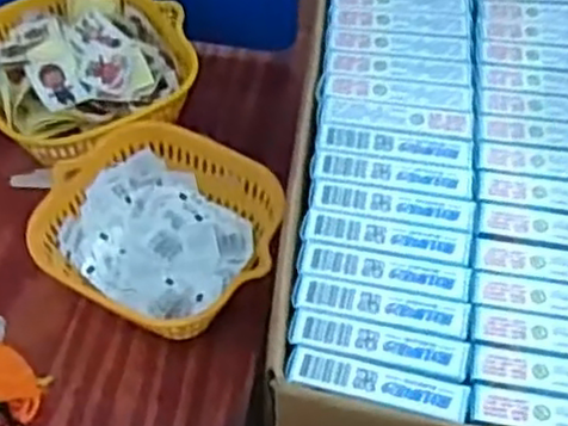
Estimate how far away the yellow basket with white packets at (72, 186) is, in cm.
52.9
